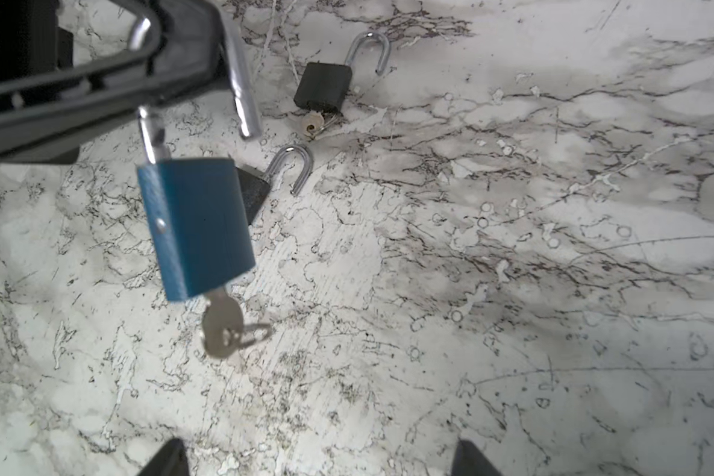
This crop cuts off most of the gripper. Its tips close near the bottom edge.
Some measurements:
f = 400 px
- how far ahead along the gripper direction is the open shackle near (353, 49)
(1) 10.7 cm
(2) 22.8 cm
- (2)
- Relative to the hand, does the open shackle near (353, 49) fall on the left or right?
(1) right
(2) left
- (1)
